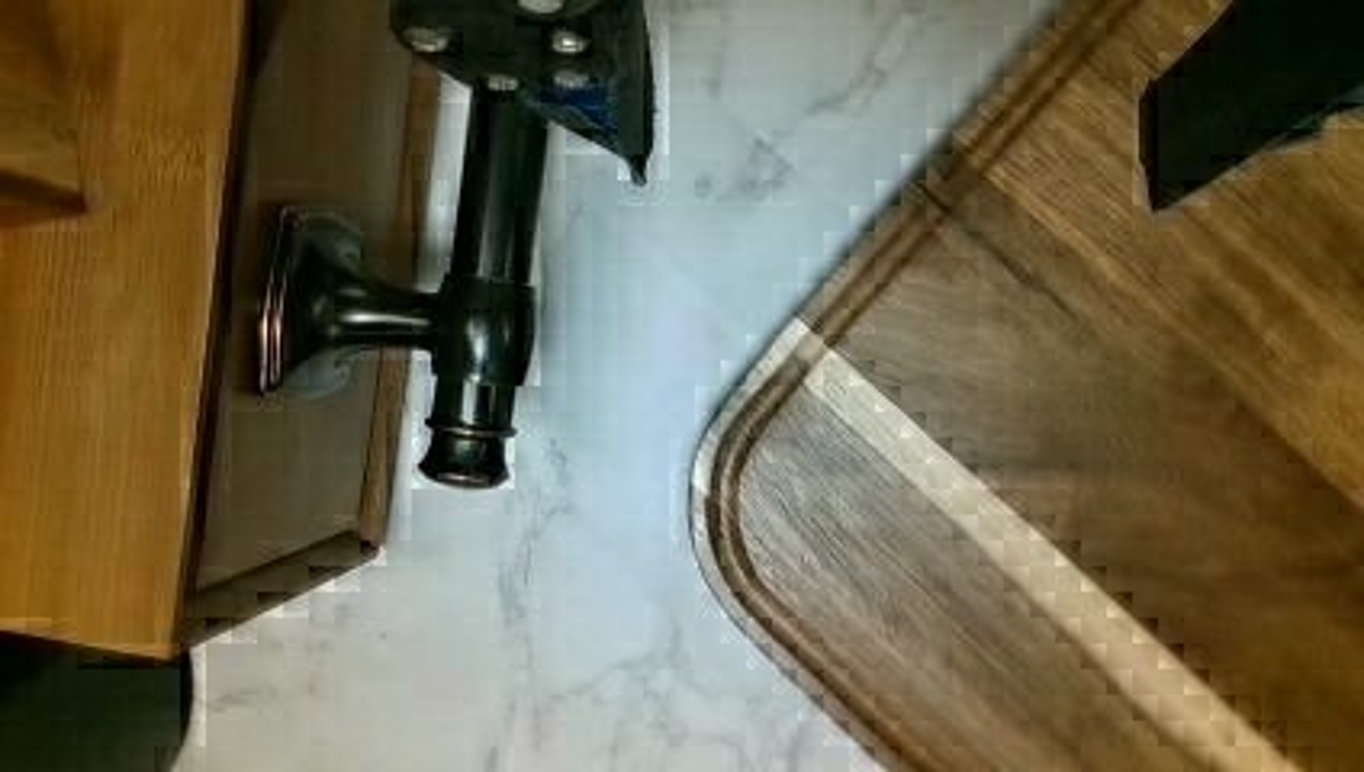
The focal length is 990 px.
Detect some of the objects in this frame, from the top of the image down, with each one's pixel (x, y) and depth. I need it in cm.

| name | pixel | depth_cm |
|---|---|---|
| wooden cutting board | [1053, 471] | 31.8 |
| wooden drawer | [152, 500] | 22.2 |

